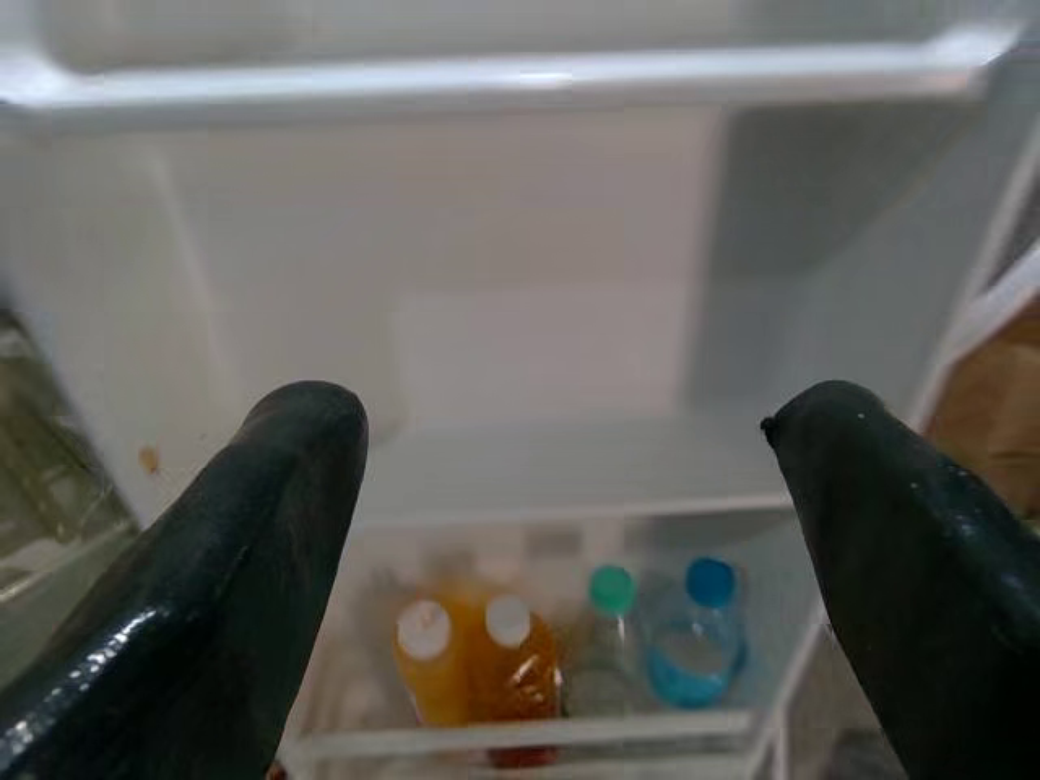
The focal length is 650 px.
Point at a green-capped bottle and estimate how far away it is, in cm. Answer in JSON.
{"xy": [610, 606], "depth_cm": 42.9}
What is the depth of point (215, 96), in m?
0.180
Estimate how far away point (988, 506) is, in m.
0.067
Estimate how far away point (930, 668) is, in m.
0.067
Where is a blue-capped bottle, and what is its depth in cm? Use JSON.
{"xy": [699, 631], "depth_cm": 42.4}
